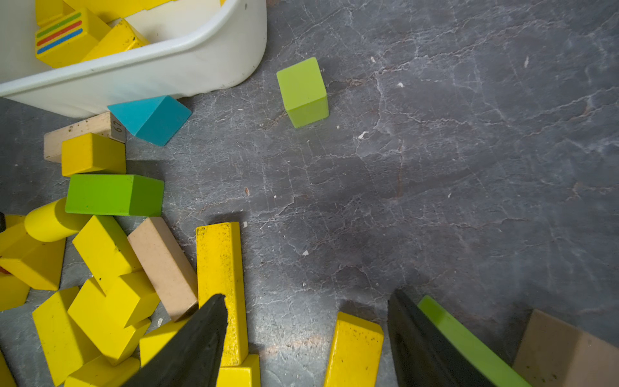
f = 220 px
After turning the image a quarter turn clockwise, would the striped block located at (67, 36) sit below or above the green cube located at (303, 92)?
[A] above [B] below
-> A
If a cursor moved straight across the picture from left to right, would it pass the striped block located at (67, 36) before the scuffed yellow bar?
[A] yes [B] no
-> A
